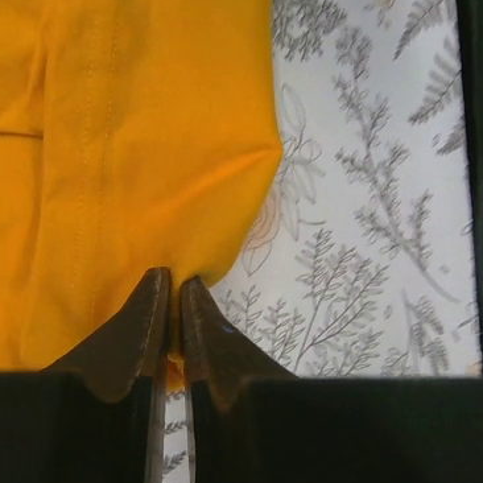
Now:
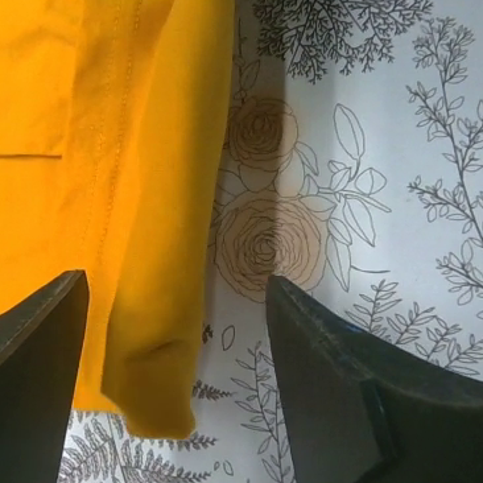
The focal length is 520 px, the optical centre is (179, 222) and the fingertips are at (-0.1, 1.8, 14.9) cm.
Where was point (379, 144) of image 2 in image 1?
[315, 121]
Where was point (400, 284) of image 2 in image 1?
[333, 232]
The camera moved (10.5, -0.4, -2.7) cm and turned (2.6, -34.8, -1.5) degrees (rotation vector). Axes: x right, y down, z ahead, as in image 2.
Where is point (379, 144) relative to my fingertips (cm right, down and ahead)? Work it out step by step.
Match in image 1: (315, 121)
Lens distortion: small
Without the rotation = (315, 121) rotated by (-2.6, 34.8, 1.5) degrees = (787, 114)
Shift in x = 787 - 379 = 408 px
Pixels from centre = 787 - 179 = 608 px
Depth = (focal length · move right - pixels from centre · move ahead) / shift = (520 · 10.5 - 608 · (-2.7)) / 408 = (5460 - (-1641.6)) / 408 = 7101.6 / 408 = 17.4 cm
Right of the camera = (x - centre x) · depth / focal length = (379 - 179) · 17.4 / 520 = 6.7 cm
Down from the camera = (y - centre y) · depth / focal length = (144 - 222) · 17.4 / 520 = -2.6 cm
From the fingertips = (right, down, depth) - fingertips = (6.7, -2.6, 17.4) - (-0.1, 1.8, 14.9) = (6.8, -4.4, 2.5) cm
Would the fingertips close on that exact spot? no
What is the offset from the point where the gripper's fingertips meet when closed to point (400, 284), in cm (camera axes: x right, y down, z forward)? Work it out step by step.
Match in image 1: (333, 232)
Lens distortion: small
Without the rotation = (333, 232) rotated by (-2.6, 34.8, 1.5) degrees = (828, 280)
Shift in x = 828 - 400 = 428 px
Pixels from centre = 828 - 179 = 649 px
Depth = (focal length · move right - pixels from centre · move ahead) / shift = (520 · 10.5 - 649 · (-2.7)) / 428 = (5460 - (-1752.3)) / 428 = 7212.3 / 428 = 16.9 cm
Right of the camera = (x - centre x) · depth / focal length = (400 - 179) · 16.9 / 520 = 7.2 cm
Down from the camera = (y - centre y) · depth / focal length = (284 - 222) · 16.9 / 520 = 2.0 cm
From the fingertips = (right, down, depth) - fingertips = (7.2, 2.0, 16.9) - (-0.1, 1.8, 14.9) = (7.3, 0.2, 2.0) cm
Would the fingertips close on that exact spot? no
